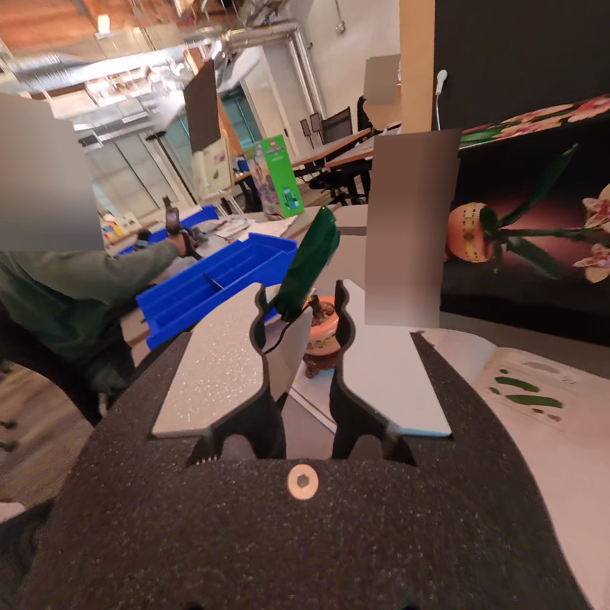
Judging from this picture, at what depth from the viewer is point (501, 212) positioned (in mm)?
222

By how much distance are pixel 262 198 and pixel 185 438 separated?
1.11 m

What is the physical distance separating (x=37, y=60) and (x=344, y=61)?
13.998ft

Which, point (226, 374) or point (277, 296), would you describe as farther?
point (277, 296)

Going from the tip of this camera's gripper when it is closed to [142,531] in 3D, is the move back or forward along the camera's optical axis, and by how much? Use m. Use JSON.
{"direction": "back", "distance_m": 0.100}

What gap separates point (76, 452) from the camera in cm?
150.8

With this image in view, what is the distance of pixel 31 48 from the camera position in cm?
297.9

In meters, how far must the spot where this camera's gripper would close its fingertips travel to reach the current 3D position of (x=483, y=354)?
0.23

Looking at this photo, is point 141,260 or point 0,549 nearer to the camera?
point 0,549

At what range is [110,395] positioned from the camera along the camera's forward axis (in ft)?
2.84

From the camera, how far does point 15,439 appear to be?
187.3 centimetres

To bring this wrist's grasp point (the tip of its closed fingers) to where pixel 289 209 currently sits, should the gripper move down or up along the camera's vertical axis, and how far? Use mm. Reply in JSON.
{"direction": "up", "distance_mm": 350}

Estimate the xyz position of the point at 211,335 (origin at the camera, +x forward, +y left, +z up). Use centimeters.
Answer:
(9.0, 3.3, -1.1)

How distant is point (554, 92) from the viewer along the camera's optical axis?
0.24 m

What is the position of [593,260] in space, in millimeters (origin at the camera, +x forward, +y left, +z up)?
(198, -223, 35)

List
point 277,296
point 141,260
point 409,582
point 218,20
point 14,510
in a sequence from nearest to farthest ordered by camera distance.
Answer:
point 409,582, point 277,296, point 14,510, point 141,260, point 218,20

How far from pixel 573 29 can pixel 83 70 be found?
5.22 meters

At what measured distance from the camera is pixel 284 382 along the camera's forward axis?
6.09 inches

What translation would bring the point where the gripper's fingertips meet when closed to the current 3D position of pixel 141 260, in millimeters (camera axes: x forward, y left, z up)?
(655, 507, 129)

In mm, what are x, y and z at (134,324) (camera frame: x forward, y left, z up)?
(693, 462, -54)

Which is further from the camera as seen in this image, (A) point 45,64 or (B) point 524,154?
(A) point 45,64

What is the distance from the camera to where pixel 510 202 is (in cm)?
21.3

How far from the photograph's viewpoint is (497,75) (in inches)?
10.41

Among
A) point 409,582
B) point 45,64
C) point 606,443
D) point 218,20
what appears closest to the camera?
point 409,582

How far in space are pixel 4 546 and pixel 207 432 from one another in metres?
0.36

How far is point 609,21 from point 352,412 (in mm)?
370

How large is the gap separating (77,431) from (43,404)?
891mm
